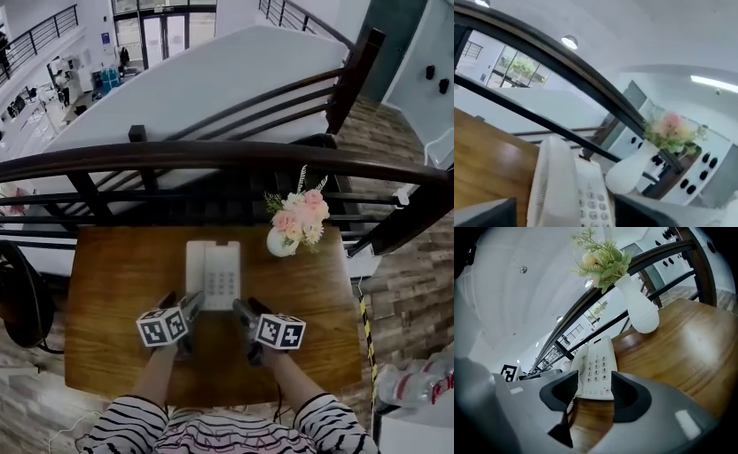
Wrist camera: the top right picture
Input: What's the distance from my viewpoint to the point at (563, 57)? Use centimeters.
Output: I'd estimate 35.3 cm.
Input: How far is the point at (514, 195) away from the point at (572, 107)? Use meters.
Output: roughly 2.178 m
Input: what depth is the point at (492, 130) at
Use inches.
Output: Somewhere near 9.3 in.
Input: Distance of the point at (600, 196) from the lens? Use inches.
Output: It's roughly 8.0 in from the lens.
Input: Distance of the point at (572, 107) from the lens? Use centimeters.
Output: Its depth is about 227.2 cm.
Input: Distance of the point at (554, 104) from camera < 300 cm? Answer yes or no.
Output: Yes.
